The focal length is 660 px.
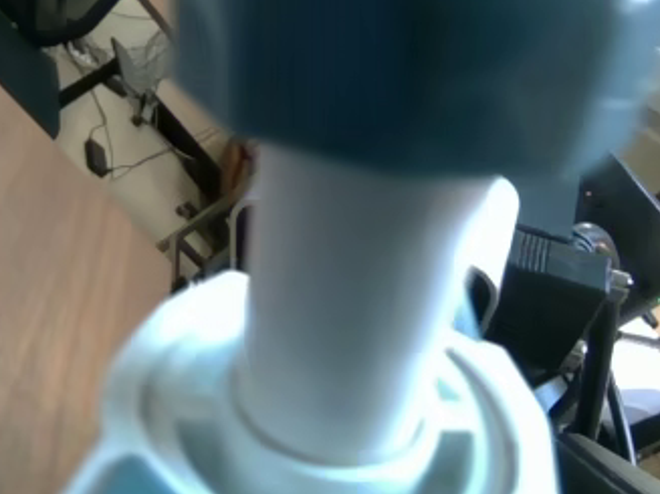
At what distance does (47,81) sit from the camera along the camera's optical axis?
1.614m

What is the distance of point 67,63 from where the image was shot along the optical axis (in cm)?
189.5

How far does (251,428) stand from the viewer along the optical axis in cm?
7.7

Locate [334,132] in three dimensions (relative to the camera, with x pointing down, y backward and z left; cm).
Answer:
(-1.0, -5.6, 0.0)

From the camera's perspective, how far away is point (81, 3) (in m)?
1.642

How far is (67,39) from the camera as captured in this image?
1.691 metres

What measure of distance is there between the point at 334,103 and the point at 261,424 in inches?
1.60

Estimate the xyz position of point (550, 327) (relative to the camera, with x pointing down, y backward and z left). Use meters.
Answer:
(0.023, -0.195, -0.061)

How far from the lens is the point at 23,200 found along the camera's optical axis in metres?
0.721

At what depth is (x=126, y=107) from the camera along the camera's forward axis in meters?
3.134

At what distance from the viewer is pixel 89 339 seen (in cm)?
69.2

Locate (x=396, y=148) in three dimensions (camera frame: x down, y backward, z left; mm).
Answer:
(-8, -56, -5)

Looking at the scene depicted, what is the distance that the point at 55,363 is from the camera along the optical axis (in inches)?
24.37
